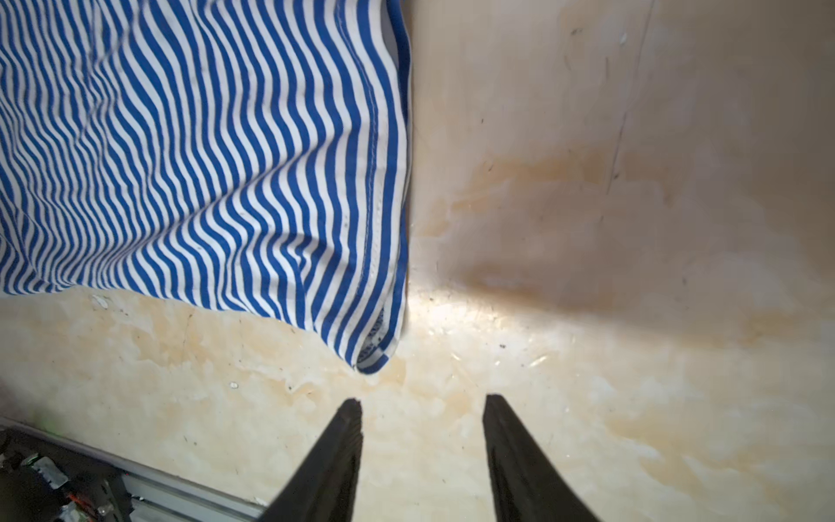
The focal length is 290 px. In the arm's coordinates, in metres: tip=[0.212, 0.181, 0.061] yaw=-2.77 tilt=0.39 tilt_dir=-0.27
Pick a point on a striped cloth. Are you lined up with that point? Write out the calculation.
Striped cloth: pixel (204, 156)
Spot straight below the gripper: (452, 340)
Offset right in the picture: about -0.132 m
Offset up in the picture: about 0.083 m
Picture right, in the arm's axes = (cos(yaw), sin(yaw)) = (cos(-2.77), sin(-2.77)) = (-0.932, -0.363)
Picture up, in the arm's axes = (-sin(yaw), cos(yaw)) = (0.363, -0.932)
Move = offset right * picture right + offset up * picture up = -0.132 * (-0.932, -0.363) + 0.083 * (0.363, -0.932) = (0.153, -0.029) m
Goal = tip + move = (0.212, 0.181) + (0.153, -0.029) = (0.365, 0.152) m
Length of the move = sqrt(0.153^2 + (-0.029)^2) = 0.156 m
Lined up (within 0.02 m)? 0.156 >= 0.02, so no
